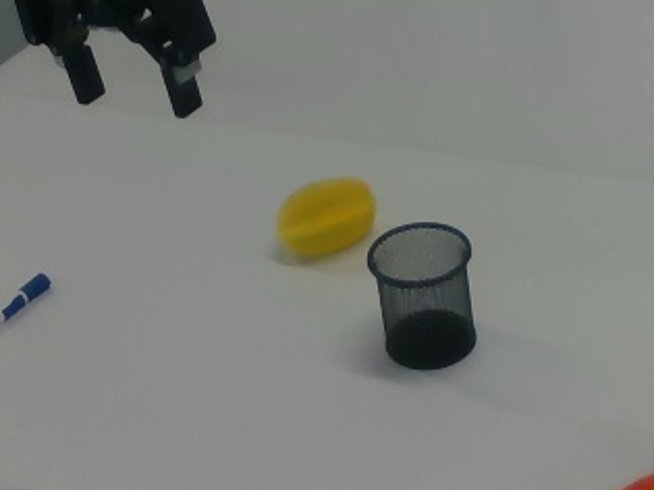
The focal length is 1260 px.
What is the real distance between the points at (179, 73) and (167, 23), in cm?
3.9
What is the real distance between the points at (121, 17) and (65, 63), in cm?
8.7
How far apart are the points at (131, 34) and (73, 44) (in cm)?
8.3
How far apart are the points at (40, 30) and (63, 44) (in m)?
0.022
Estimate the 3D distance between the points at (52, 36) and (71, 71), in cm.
2.7
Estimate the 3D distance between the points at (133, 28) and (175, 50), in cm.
3.0
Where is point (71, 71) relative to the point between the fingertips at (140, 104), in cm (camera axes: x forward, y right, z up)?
0.5, -4.8, 2.3
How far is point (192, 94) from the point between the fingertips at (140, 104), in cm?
5.8
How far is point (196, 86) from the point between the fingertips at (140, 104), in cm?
5.9
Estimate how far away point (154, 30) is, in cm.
80.1
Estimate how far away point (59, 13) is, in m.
0.823
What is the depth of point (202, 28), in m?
0.792
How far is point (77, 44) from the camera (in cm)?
86.2
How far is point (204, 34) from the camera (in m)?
0.794
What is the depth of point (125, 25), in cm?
79.3
